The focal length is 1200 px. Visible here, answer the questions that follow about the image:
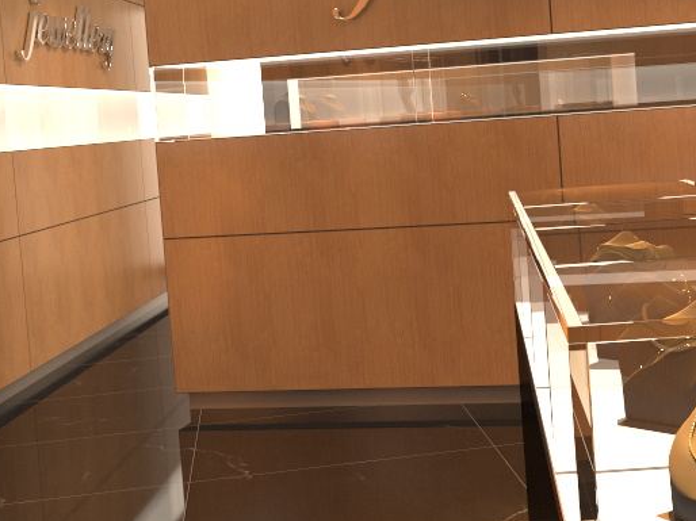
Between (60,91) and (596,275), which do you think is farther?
(60,91)

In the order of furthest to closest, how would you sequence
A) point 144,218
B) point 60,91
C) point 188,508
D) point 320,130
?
1. point 144,218
2. point 60,91
3. point 320,130
4. point 188,508

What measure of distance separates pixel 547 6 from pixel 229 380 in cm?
258

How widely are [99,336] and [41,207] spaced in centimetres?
151

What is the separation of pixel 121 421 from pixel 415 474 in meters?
2.04

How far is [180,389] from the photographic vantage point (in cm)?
661

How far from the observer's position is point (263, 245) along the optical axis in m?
6.36

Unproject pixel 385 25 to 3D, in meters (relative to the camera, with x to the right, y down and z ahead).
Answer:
(0.19, -1.19, 6.02)

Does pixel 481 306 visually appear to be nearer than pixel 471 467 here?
No

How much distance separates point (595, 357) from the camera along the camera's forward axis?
1522mm

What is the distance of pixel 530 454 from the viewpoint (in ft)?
11.0

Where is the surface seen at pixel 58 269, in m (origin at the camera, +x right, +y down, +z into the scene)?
(-1.89, 0.05, 8.14)

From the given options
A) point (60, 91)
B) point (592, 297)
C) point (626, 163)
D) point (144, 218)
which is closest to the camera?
point (592, 297)

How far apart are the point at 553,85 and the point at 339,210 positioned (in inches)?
50.2

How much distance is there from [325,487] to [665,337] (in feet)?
12.0

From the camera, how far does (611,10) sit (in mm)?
5690

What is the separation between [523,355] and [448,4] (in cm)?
301

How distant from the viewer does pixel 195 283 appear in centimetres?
650

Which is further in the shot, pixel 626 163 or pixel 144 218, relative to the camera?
pixel 144 218

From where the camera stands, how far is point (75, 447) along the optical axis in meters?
6.09

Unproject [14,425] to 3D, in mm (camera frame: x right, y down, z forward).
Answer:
(-1760, 867, 6662)

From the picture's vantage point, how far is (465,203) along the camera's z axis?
19.8 feet

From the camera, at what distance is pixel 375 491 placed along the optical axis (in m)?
4.93
